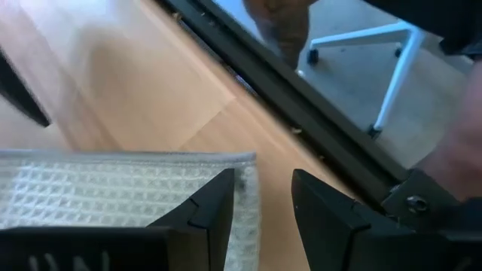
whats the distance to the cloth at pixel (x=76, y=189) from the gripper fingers ~10.7 cm.
